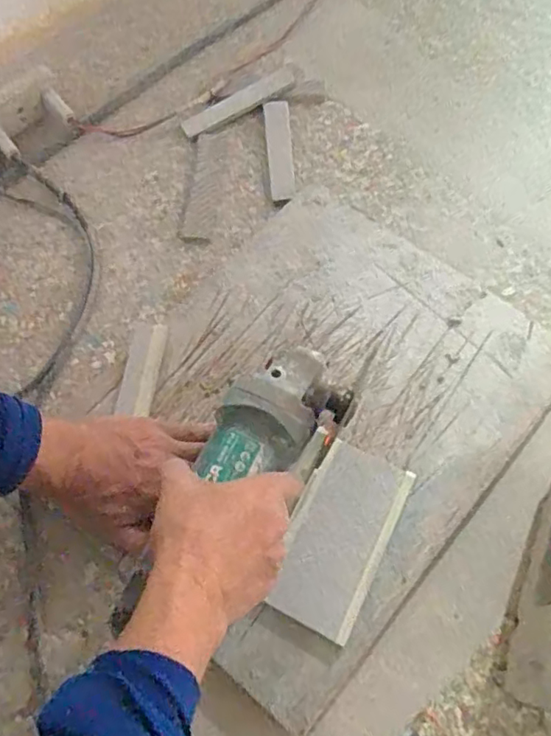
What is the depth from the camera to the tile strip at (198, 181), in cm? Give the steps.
Edge pixels: (210, 134), (194, 242)
Actual size parallel to the image plane ≈ 12.6 cm
Size in the image = sqrt((210 - 194)^2 + (242 - 134)^2) = 109 px
Focal length ≈ 570 px
Depth = focal length * actual size / size in the image = 570 * 12.6 / 109 = 65.9 cm
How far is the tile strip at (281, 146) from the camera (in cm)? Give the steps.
Edge pixels: (275, 101), (283, 203)
Actual size parallel to the image plane ≈ 12.1 cm
Size in the image = sqrt((283 - 275)^2 + (203 - 101)^2) = 102 px
Depth = focal length * actual size / size in the image = 570 * 12.1 / 102 = 67.6 cm
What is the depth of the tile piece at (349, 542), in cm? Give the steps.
Edge pixels: (373, 455), (300, 624)
Actual size parallel to the image plane ≈ 15.3 cm
Size in the image = sqrt((373 - 300)^2 + (624 - 455)^2) = 184 px
Depth = focal length * actual size / size in the image = 570 * 15.3 / 184 = 47.4 cm
